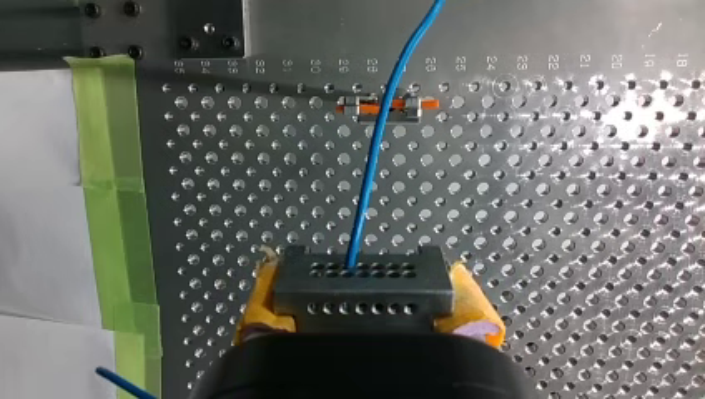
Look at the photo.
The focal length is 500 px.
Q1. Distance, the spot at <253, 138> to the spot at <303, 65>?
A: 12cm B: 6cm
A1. B

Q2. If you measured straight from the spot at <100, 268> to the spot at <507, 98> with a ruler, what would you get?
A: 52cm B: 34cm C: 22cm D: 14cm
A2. B

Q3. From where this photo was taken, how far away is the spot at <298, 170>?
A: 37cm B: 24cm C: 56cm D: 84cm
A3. A

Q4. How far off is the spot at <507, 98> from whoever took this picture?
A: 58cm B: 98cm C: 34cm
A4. C

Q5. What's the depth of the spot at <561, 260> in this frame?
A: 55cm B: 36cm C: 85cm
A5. B

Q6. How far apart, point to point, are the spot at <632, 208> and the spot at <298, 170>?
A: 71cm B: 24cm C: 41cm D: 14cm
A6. B

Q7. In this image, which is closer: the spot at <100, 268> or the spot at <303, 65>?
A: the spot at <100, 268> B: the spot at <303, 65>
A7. B

